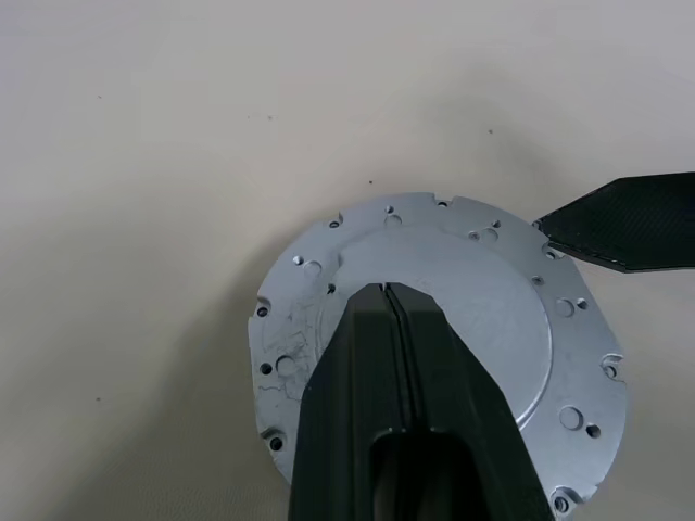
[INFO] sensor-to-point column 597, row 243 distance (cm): 11.8
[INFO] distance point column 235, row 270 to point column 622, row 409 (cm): 11.8
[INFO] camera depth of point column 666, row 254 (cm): 11.3
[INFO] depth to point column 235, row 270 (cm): 14.8
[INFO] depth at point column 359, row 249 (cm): 11.6
